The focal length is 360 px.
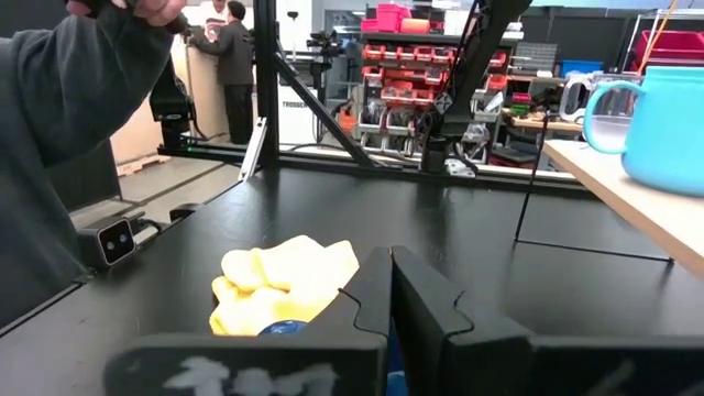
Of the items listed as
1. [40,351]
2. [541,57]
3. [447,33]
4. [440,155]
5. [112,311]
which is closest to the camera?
[40,351]

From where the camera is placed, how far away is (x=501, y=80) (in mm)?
2481

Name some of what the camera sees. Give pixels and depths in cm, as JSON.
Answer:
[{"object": "dark sleeve", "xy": [55, 143], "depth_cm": 45.0}]

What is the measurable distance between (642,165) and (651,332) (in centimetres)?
18.0

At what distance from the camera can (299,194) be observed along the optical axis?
0.663 meters

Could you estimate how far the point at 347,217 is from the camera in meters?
0.571

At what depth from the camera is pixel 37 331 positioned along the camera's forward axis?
314mm

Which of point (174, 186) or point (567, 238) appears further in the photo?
point (174, 186)

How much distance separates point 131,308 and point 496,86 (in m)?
2.625

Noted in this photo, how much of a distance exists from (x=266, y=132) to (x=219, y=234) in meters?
0.361

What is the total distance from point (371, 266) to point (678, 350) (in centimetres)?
6.1

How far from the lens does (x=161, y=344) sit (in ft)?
0.114

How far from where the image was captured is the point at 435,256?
468 mm

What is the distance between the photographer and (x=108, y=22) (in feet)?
1.269

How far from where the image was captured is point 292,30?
349.5 centimetres

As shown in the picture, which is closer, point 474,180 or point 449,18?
point 474,180

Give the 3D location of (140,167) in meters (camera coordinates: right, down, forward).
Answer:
(-2.051, -0.302, 3.390)

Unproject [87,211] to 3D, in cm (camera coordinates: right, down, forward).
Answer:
(-200.5, 9.3, 265.0)
